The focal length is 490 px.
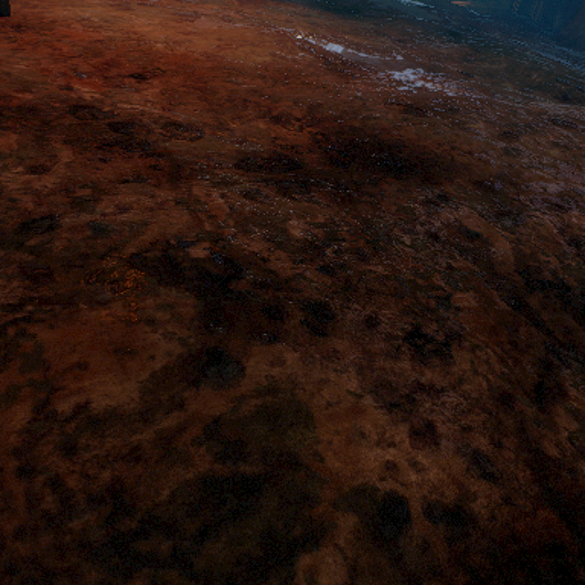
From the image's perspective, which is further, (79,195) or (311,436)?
(79,195)

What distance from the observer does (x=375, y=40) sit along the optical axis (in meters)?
5.19

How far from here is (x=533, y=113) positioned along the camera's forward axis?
3.32 m

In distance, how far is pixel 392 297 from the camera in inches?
59.2

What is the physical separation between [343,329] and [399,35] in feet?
18.3

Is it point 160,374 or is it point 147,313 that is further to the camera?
point 147,313

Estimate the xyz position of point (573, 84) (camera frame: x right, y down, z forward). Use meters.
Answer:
(3.10, -2.29, 4.85)

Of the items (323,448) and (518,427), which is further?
(518,427)

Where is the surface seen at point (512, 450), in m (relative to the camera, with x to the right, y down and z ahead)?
(0.51, 0.36, 1.12)

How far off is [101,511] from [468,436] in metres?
0.75

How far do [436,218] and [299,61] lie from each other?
7.46ft

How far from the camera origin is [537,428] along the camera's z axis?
1.17 m

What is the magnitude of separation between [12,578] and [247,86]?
280cm

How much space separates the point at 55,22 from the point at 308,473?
12.5 ft

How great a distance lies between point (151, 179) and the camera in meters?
1.89

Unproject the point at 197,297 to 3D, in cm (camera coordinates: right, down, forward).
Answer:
(-24, 1, 132)

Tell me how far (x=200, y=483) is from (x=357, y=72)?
3584mm

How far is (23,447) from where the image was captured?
38.5 inches

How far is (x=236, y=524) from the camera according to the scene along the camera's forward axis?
3.02 ft

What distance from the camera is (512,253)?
6.04ft

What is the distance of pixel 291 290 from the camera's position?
4.70ft

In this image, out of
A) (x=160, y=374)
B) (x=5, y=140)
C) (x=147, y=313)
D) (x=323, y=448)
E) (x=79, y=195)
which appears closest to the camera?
(x=323, y=448)

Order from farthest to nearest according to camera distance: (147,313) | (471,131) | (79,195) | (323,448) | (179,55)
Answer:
(179,55), (471,131), (79,195), (147,313), (323,448)
